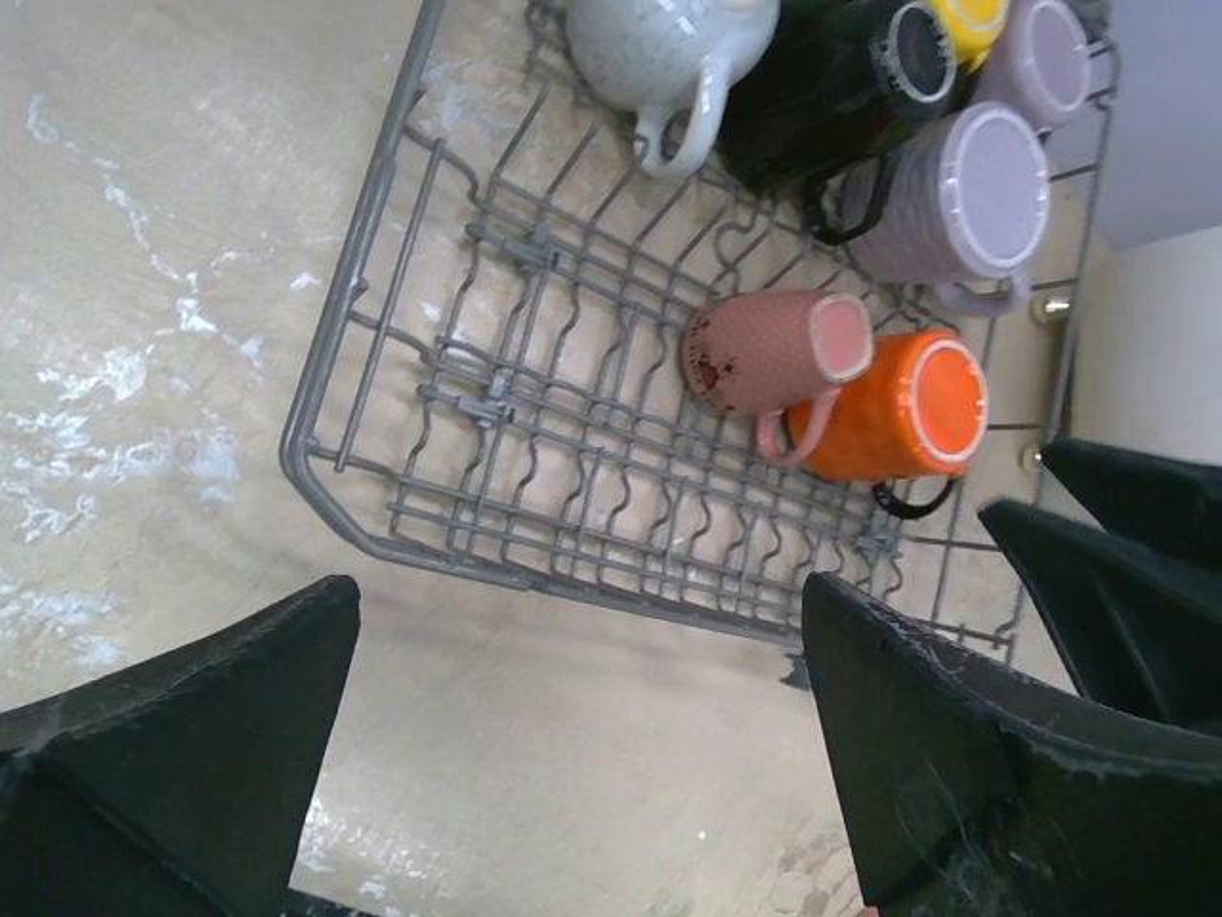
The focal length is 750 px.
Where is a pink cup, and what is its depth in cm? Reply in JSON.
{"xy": [770, 352], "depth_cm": 37.4}
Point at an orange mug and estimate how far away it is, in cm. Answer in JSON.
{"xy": [909, 419], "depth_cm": 39.6}
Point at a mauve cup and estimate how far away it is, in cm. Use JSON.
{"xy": [1037, 71], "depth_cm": 44.9}
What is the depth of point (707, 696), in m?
0.455
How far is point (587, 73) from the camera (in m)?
0.382
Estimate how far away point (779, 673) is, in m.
0.485
